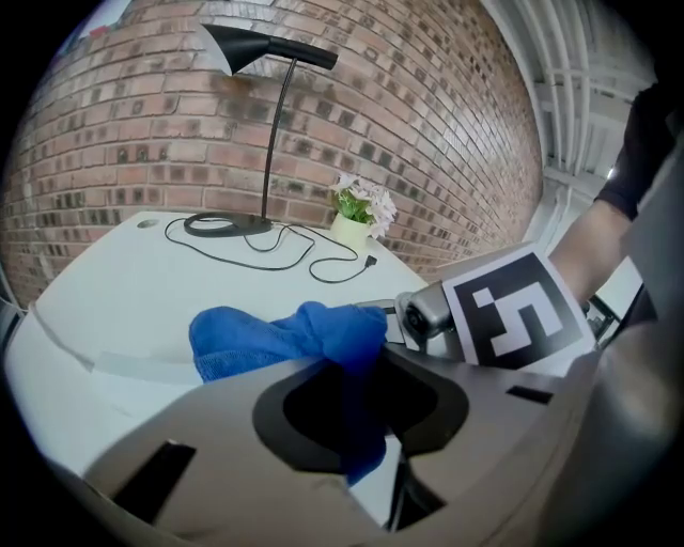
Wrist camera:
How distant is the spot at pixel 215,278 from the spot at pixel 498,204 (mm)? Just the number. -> 1682
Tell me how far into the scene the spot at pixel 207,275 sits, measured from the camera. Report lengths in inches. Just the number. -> 7.5
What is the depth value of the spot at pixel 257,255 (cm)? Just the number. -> 27.6
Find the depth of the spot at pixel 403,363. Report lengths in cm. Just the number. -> 7.1
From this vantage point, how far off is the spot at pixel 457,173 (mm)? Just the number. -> 654
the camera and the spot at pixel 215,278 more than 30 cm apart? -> nope
